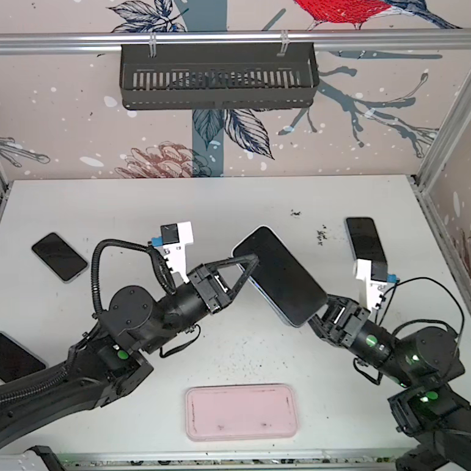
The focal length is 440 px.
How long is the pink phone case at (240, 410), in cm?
20.5
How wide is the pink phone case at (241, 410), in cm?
9.3
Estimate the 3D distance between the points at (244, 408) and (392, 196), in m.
0.741
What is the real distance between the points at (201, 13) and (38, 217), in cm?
65.4
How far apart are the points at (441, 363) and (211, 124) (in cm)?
79.0
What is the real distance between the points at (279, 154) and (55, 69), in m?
0.624
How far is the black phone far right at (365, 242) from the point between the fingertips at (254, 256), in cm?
57.2
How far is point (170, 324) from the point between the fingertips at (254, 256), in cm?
15.6
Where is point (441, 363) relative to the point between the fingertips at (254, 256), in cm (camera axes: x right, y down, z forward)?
22.6, 12.8, -8.8
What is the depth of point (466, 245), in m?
1.098
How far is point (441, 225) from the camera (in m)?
1.211
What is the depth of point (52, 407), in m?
0.513
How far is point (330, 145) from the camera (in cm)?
122.3
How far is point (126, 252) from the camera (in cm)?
65.7
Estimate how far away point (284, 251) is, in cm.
65.8
